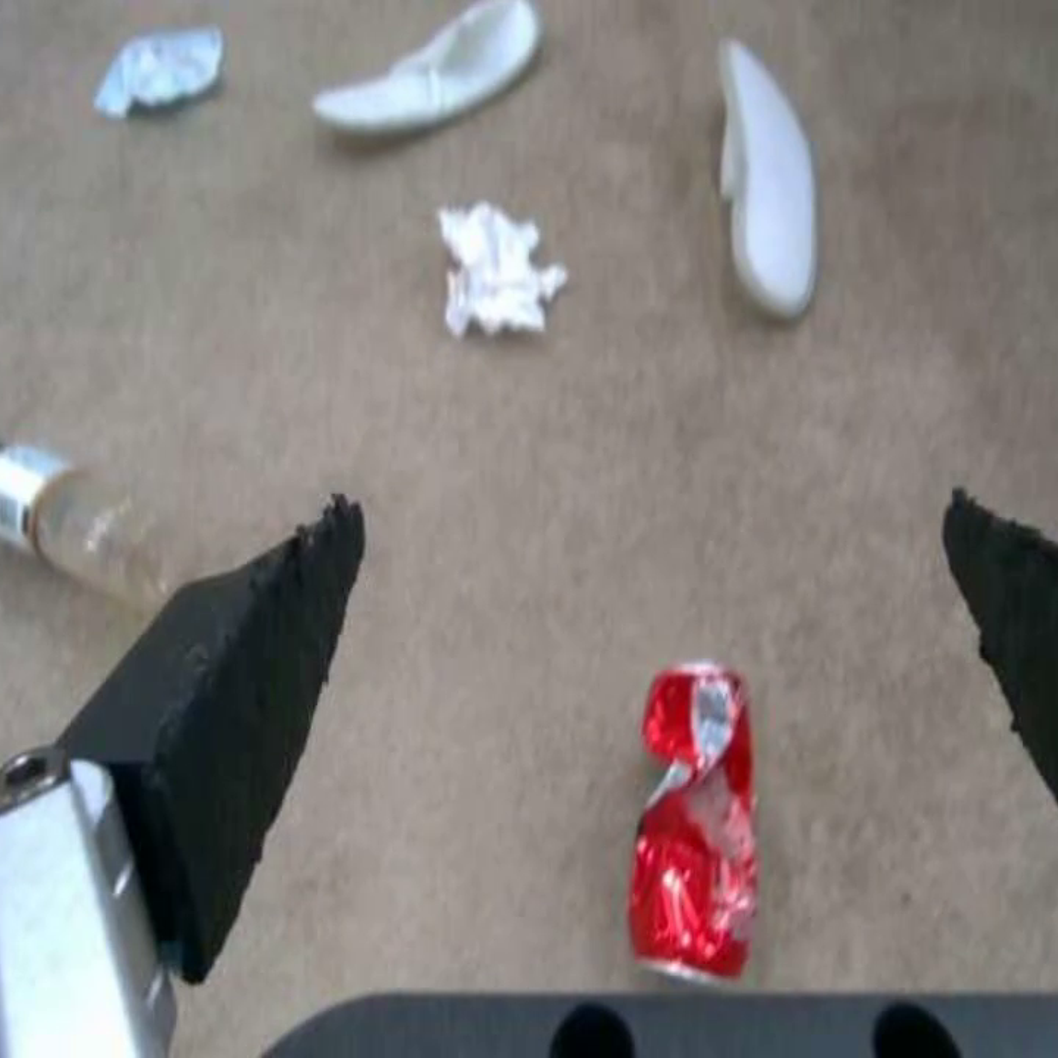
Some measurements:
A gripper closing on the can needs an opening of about 5.8cm.
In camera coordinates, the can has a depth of 34.6cm.
